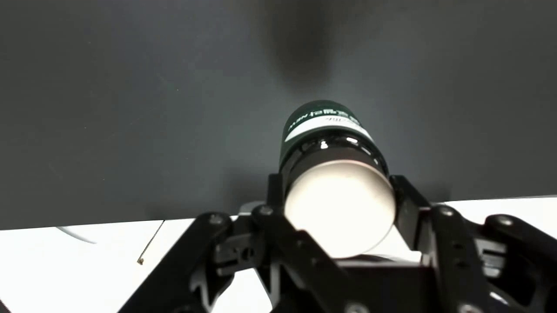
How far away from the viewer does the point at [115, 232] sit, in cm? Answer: approx. 49.4 centimetres
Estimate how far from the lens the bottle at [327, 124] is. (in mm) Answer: approx. 183 millimetres
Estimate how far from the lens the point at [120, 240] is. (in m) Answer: approx. 0.500 metres
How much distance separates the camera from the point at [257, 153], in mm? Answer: approx. 430 millimetres
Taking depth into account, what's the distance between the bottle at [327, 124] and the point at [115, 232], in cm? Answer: approx. 44.1 centimetres
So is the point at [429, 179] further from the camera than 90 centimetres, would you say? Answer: no
